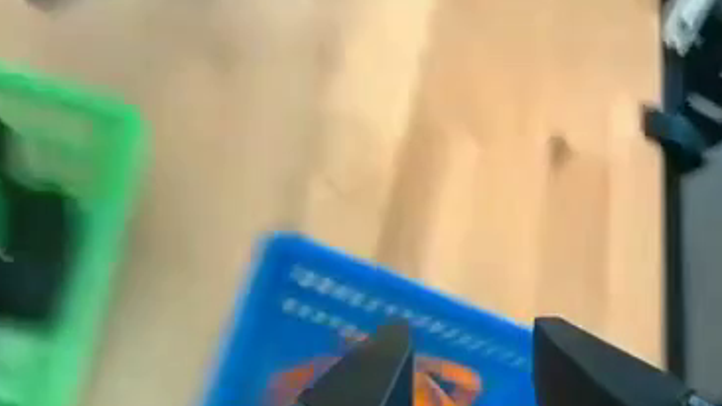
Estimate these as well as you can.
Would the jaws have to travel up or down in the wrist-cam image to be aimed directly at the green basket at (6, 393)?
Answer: down
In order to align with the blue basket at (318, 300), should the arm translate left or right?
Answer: left
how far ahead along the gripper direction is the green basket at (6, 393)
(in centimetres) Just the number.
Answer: 9
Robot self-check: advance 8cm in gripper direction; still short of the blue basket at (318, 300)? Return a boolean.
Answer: true
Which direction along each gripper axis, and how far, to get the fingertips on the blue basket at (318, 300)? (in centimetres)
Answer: 5 to the left; 5 down; 14 forward
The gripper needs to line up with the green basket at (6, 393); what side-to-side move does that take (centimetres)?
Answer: 15 to the left
